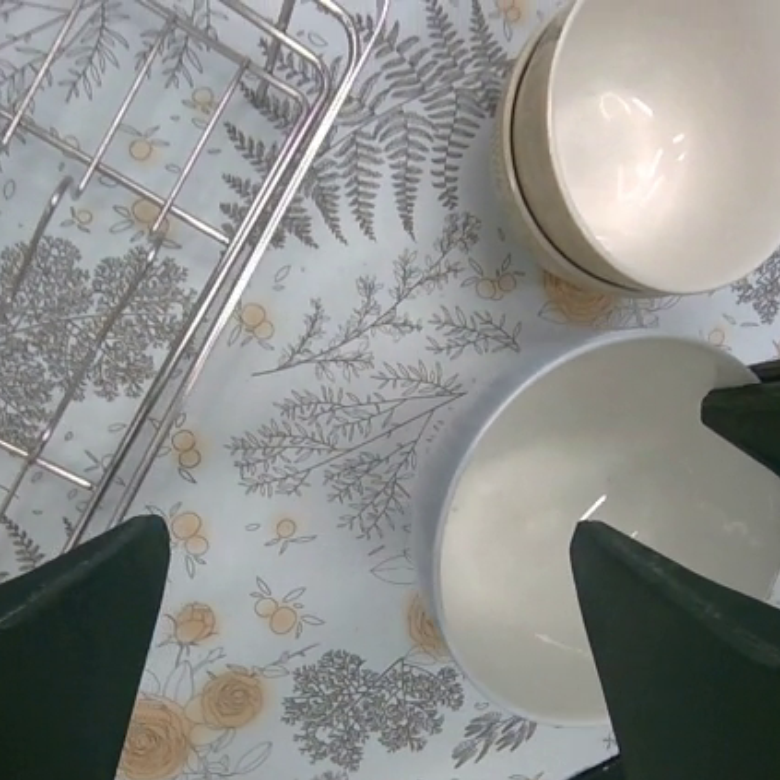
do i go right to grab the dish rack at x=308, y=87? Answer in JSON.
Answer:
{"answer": false}
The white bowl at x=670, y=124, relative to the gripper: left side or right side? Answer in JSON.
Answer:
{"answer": "right"}
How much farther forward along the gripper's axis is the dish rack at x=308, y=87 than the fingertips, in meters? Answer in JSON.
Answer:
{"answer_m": 0.229}
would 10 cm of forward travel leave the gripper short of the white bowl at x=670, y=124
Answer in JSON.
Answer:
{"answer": true}
